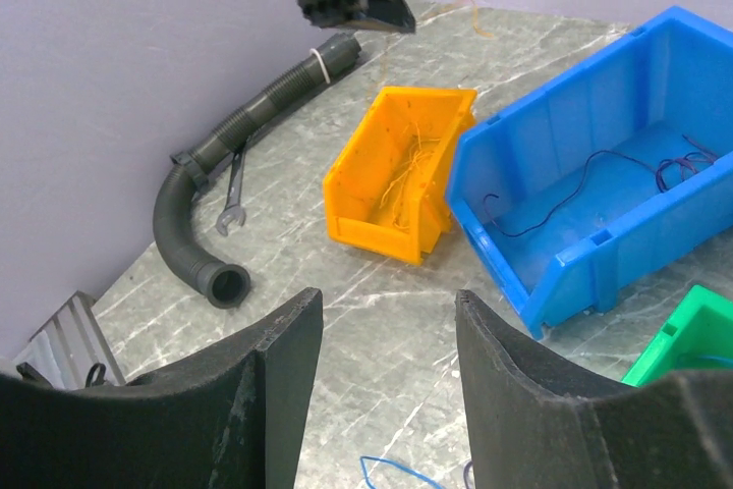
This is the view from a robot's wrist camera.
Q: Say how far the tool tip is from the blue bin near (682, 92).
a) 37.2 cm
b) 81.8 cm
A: a
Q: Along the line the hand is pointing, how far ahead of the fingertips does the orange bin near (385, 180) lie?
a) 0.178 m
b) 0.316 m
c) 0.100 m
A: b
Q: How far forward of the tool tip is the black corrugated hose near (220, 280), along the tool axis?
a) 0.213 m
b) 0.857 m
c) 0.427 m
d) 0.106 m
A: a
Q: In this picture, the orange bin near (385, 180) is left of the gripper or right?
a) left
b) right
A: a
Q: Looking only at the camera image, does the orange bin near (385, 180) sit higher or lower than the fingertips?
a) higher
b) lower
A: a
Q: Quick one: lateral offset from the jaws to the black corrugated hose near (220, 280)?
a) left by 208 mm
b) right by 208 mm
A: a
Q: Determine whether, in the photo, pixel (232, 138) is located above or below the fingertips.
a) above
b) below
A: a
